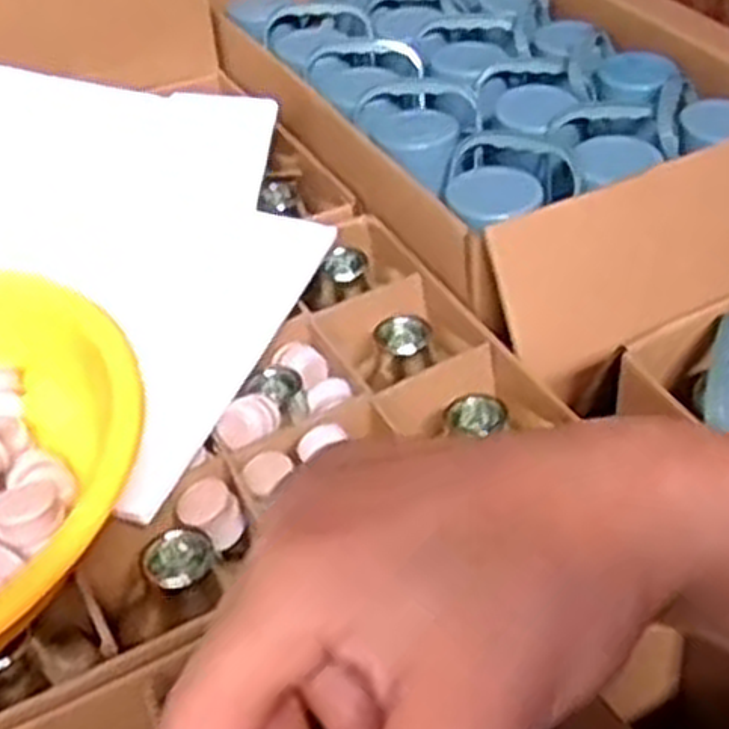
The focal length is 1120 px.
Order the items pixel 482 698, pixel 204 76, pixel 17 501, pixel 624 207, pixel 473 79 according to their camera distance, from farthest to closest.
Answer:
pixel 204 76 → pixel 473 79 → pixel 624 207 → pixel 17 501 → pixel 482 698

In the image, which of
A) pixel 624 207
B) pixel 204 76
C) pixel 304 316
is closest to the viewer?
pixel 304 316

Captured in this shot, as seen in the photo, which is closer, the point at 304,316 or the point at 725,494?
the point at 725,494

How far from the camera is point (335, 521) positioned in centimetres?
23.8

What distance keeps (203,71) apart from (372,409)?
0.60m

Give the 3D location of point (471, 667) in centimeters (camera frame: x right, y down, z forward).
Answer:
(2.1, 5.8, 22.3)

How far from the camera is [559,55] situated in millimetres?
1181

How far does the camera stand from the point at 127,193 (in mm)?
1050

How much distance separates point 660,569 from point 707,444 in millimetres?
30

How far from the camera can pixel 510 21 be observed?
126.4cm

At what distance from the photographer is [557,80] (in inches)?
45.08

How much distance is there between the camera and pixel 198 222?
1.02 m

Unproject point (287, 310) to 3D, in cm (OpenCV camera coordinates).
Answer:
(-6.4, -4.7, 95.3)

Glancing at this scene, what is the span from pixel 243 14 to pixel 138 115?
30.1 cm

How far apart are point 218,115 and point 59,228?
179 mm

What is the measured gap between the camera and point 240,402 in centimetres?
85.4

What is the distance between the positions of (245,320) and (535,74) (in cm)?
43.6

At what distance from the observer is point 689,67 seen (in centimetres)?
117.5

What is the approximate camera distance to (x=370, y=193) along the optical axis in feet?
3.47

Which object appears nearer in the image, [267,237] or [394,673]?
[394,673]

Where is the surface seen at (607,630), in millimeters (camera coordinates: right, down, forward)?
(49, 53, 229)

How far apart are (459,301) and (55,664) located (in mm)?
414

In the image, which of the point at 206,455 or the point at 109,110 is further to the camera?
the point at 109,110
